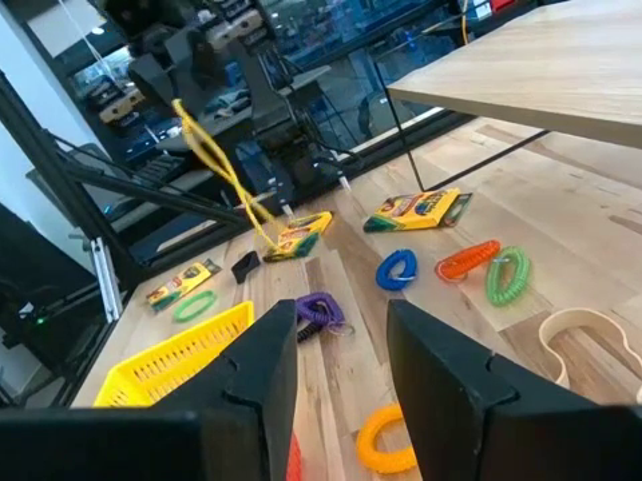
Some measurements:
Along the camera's viewing axis, the spot at x=256, y=362 is 2.8 inches out.
Comparing the spot at x=553, y=299 and the spot at x=359, y=460, the smaller distance from the camera belongs to the spot at x=359, y=460.
The blue clip at x=397, y=267 sits 17.2 inches from the camera.
distance from the blue clip at x=397, y=267 to the spot at x=475, y=235 is roughly 3.2 inches
In camera coordinates, the spot at x=475, y=235 has a depth of 16.9 inches.
From the viewpoint of this photo, the spot at x=566, y=255 is 13.6 inches away.
From where the picture was taken, the spot at x=159, y=307 is about 24.8 inches away.
The spot at x=348, y=286 lies at roughly 17.8 inches from the camera.
